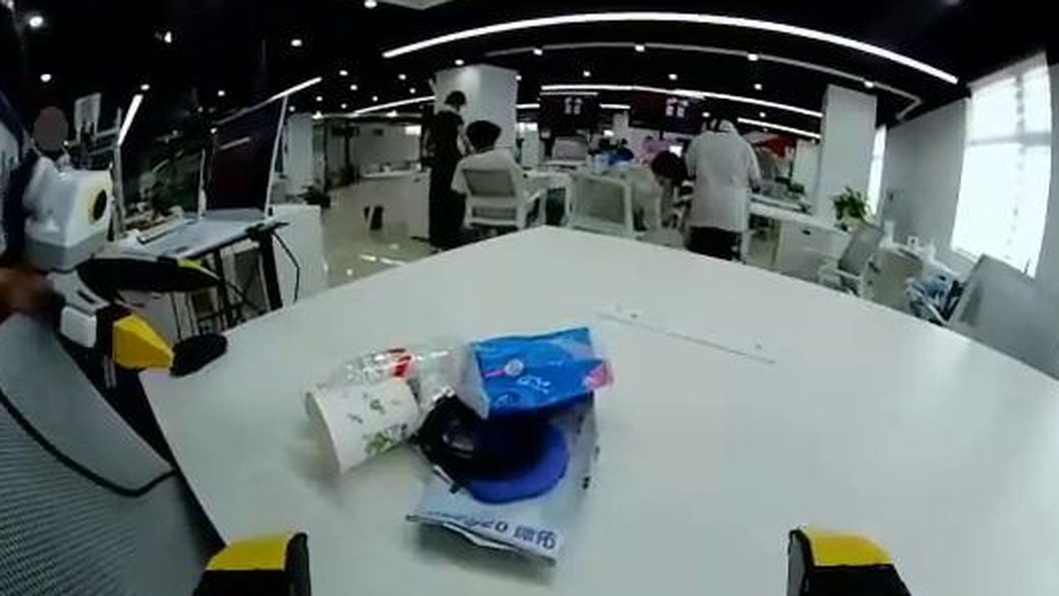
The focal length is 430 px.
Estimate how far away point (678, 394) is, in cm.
46.4
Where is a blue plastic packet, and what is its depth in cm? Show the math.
Pixel: (518, 374)
Edges: (464, 380), (608, 363)
Size in pixels = √((608 − 464)² + (380 − 363)²) = 145 px
Physical size ≈ 13.2 cm
Depth = focal length × physical size ÷ size in pixels = 430 × 13.2 ÷ 145 = 39.1 cm
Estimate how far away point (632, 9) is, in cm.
320.3
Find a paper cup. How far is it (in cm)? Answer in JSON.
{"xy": [362, 422], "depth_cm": 29.4}
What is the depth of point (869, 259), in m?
2.076
